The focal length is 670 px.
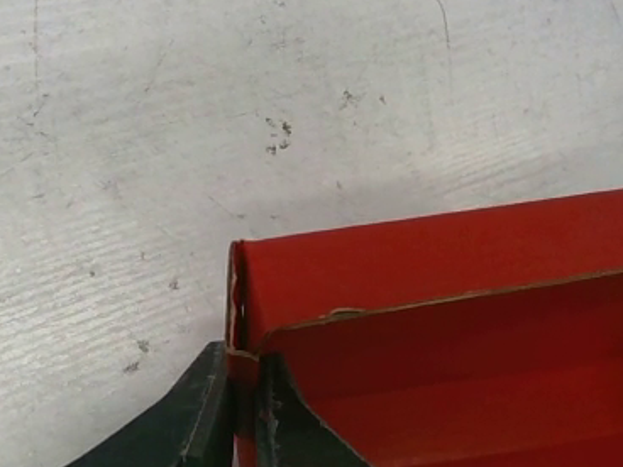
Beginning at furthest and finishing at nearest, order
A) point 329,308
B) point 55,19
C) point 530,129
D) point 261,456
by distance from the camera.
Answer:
point 530,129, point 55,19, point 329,308, point 261,456

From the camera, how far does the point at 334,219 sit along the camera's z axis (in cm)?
20.5

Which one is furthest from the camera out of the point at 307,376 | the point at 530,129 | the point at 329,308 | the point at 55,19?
the point at 530,129

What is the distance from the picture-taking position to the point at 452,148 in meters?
0.221

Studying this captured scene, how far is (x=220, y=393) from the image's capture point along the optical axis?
0.358ft

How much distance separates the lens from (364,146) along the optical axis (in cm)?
21.3

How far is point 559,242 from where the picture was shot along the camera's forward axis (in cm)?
12.9

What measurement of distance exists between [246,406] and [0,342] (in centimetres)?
10.0

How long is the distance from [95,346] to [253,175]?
68mm

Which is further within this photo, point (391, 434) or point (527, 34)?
point (527, 34)

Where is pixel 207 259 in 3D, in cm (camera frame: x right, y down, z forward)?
(-3.0, 0.8, 19.2)

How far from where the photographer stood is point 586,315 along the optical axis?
18.1 centimetres

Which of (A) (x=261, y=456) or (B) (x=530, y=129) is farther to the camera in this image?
(B) (x=530, y=129)

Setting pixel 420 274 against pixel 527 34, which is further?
pixel 527 34

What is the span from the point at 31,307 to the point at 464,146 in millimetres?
143

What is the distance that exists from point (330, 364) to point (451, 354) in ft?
0.111

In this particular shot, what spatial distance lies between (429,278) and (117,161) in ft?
0.350

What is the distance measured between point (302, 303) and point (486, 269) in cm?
3.5

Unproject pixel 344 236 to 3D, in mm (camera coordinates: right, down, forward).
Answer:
(6, 1, 131)

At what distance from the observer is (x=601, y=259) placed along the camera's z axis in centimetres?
12.6

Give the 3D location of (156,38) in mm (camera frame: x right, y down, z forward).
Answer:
(-47, -59, 203)

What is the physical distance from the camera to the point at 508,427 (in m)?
0.188

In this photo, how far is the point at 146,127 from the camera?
196 mm
